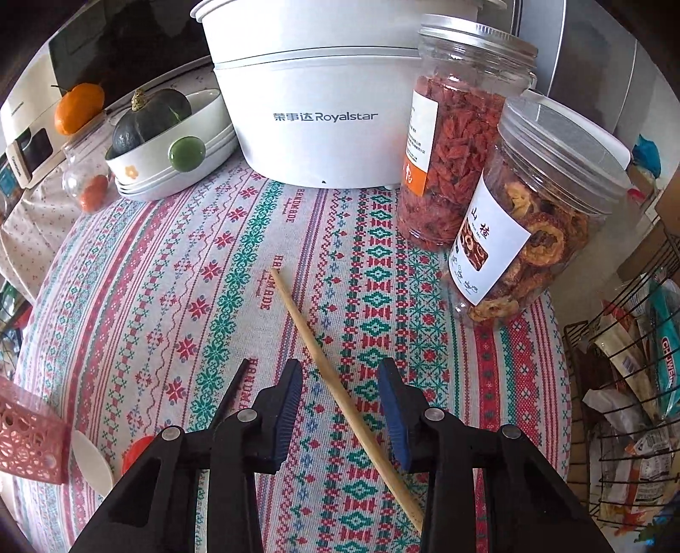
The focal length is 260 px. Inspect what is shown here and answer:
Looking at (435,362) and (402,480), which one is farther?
(435,362)

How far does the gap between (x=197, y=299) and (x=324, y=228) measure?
0.329ft

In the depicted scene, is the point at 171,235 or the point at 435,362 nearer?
the point at 435,362

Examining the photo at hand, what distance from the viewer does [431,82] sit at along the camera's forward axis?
0.09 m

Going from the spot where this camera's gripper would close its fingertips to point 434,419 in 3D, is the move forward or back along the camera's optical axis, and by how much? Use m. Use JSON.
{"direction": "back", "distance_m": 0.059}

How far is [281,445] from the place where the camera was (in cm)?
7.4

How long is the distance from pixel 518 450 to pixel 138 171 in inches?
12.20

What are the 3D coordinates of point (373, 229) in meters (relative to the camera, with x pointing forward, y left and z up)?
(0.180, -0.023, 0.050)

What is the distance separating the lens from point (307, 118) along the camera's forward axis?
0.13 m

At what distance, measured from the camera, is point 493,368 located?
0.423 ft

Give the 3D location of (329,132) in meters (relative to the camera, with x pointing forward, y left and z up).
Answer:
(0.140, 0.008, 0.104)

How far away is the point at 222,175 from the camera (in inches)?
8.81

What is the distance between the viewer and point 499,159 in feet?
0.23

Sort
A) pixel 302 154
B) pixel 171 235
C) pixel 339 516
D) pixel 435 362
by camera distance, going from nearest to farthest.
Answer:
pixel 339 516 < pixel 435 362 < pixel 302 154 < pixel 171 235

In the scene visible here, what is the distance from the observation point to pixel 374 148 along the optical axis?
0.493 ft

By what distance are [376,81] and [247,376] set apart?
180 mm

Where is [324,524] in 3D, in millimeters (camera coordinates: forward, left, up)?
(93, 8, -111)

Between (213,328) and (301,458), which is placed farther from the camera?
(213,328)

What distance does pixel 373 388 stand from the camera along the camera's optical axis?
12.9 centimetres

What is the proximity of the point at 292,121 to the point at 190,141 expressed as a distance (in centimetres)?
8.5

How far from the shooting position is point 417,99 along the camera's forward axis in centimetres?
9.7

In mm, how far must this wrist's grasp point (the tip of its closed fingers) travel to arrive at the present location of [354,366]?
8

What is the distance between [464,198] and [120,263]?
0.913 ft

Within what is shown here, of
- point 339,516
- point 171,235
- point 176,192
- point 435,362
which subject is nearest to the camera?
point 339,516

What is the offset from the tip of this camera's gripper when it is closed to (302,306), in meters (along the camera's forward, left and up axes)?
(0.023, 0.024, 0.033)

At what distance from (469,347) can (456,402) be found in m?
0.03

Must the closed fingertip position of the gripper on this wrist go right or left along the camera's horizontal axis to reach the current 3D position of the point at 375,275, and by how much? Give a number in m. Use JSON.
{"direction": "right", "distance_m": 0.020}
